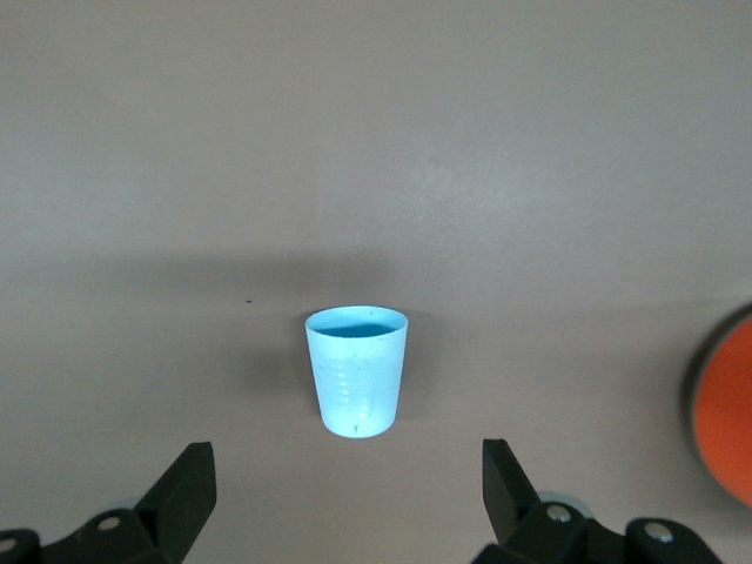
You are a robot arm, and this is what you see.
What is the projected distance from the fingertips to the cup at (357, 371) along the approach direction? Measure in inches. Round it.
5 inches
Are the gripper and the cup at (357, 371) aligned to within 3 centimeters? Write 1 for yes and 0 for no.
1
